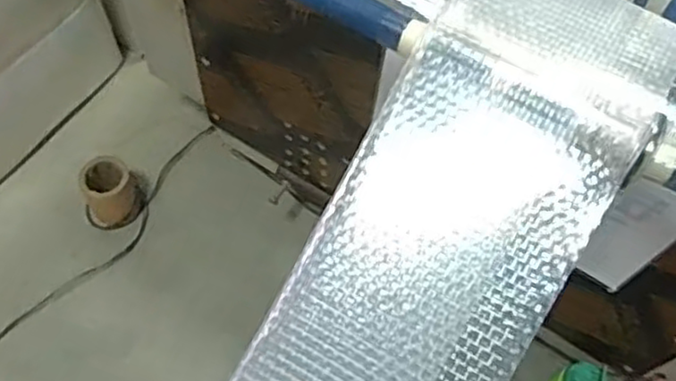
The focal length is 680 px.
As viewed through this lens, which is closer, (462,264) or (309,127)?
(462,264)

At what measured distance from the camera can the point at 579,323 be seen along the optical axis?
1.215m

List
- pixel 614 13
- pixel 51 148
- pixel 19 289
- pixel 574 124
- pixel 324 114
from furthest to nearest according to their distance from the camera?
pixel 51 148, pixel 19 289, pixel 324 114, pixel 614 13, pixel 574 124

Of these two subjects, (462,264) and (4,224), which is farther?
(4,224)

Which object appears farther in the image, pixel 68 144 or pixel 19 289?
pixel 68 144

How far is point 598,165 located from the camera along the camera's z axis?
2.019ft

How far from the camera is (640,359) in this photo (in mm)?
1127

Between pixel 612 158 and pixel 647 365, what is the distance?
0.659 m

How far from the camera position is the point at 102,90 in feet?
5.328

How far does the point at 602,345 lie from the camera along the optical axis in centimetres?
118.8

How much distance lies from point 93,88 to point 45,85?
131 mm

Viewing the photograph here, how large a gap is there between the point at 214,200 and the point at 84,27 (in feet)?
1.590

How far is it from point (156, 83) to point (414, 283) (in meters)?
1.151

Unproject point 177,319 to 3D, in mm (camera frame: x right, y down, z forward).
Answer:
(-331, 266, 1408)

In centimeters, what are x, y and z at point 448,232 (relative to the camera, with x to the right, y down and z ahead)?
(10.3, 4.0, 63.6)

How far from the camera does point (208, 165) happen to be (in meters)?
1.535

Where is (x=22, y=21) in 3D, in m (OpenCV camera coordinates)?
(-0.633, -0.338, 1.371)

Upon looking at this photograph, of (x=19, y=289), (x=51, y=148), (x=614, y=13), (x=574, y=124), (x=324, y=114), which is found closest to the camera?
(x=574, y=124)

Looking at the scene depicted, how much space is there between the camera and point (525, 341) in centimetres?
61.6

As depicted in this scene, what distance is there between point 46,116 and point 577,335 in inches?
47.83

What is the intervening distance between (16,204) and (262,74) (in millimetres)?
681

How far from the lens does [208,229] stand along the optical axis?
1470mm

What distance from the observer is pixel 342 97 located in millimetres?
1101
